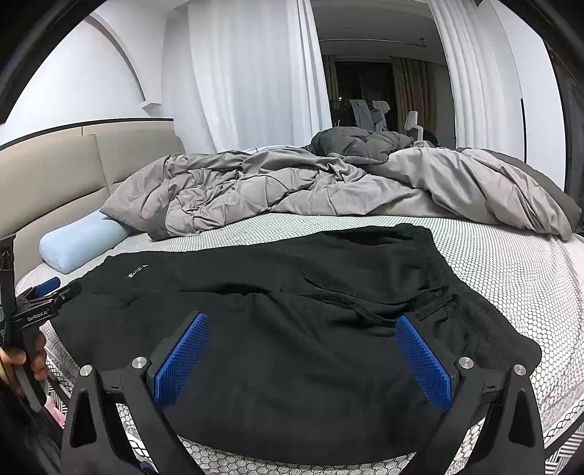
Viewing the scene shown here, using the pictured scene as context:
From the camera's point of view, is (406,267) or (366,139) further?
(366,139)

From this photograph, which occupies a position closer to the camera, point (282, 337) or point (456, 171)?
point (282, 337)

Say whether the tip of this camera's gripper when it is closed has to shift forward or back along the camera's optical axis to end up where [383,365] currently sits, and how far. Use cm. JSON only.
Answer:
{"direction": "forward", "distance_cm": 3.0}

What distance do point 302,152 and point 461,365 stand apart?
871mm

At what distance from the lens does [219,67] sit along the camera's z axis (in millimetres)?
1407

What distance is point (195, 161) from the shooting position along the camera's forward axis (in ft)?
2.806

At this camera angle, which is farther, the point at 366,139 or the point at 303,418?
the point at 366,139

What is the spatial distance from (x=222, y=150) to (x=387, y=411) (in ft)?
6.755

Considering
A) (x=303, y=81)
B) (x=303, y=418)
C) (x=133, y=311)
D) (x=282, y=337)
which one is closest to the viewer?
(x=303, y=418)

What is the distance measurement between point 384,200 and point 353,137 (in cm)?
32.6

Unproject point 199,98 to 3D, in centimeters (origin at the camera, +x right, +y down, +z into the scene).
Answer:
(-88.4, -136.9, 155.7)

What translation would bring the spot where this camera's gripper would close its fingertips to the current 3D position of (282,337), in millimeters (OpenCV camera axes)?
(-15, 49, 75)

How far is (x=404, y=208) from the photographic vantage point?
58.1 cm

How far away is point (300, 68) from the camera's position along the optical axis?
133.9cm

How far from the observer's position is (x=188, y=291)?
32.7cm

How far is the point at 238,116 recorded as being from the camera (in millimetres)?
1682

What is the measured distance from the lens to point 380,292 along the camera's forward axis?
0.256 m

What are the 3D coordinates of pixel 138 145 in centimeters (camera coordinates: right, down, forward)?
(-115.3, -75.9, 120.4)

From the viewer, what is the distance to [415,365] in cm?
8.2

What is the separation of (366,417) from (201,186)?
90.5 cm

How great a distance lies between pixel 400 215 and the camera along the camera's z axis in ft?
1.925

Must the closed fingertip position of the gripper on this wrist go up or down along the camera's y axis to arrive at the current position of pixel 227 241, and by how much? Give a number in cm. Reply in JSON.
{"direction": "up", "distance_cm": 5.8}

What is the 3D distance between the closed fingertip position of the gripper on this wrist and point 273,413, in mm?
90

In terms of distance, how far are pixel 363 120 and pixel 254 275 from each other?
350.3cm

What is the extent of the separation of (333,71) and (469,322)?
4116 millimetres

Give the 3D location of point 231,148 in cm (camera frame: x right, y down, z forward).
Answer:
(-57.5, -89.4, 179.4)

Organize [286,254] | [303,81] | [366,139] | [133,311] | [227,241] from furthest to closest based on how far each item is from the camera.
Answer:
[303,81] > [366,139] > [227,241] > [286,254] > [133,311]
